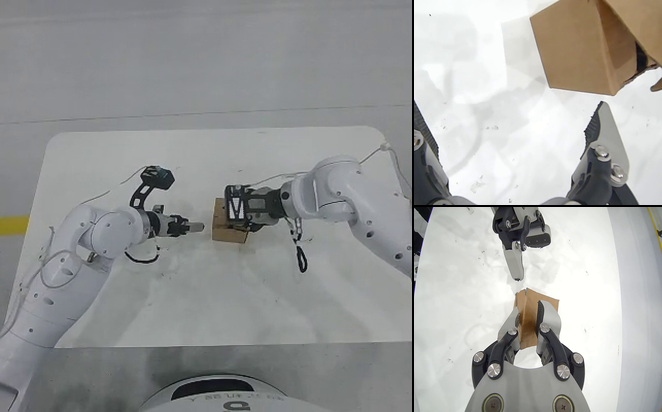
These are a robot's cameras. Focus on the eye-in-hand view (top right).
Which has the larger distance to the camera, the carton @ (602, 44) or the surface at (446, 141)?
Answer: The surface at (446, 141)
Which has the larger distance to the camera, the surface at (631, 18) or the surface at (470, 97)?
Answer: The surface at (470, 97)
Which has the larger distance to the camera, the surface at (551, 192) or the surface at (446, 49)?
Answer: The surface at (551, 192)
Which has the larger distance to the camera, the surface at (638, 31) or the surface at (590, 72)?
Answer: The surface at (590, 72)
